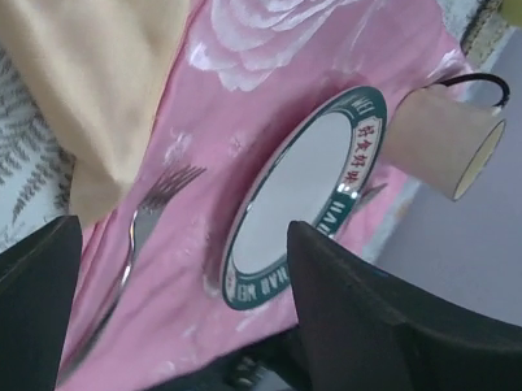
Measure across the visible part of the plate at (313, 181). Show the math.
Real span ≈ 19.3 cm
Opposite edges: (225, 299), (380, 93)
Span in the image = √((380 - 225)² + (299 - 93)²) = 258 px
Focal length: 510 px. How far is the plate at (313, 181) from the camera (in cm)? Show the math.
Distance from the camera = focal length · real span / span in the image = 510 · 19.3 / 258 = 38.2 cm
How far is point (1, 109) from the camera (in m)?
0.189
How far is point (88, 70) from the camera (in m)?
0.183
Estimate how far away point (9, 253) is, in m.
0.110
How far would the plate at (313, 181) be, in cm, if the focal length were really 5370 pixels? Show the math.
Distance from the camera = focal length · real span / span in the image = 5370 · 19.3 / 258 = 401.7 cm
